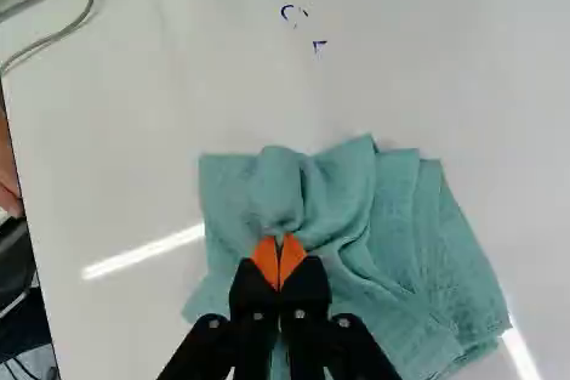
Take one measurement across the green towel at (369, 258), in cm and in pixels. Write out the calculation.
True size ≈ 22.3 cm
Edge pixels: (202, 202), (504, 303)
Apparent size = √((504 − 202)² + (303 − 202)²) = 318 px
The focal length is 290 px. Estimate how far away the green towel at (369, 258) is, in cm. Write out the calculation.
Distance from the camera = focal length × true size / apparent size = 290 × 22.3 / 318 = 20.3 cm
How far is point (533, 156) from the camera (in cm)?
21.7
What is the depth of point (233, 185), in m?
0.22
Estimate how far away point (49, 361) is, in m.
1.06
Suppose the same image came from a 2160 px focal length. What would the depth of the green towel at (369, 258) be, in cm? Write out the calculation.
Distance from the camera = focal length × true size / apparent size = 2160 × 22.3 / 318 = 151.5 cm
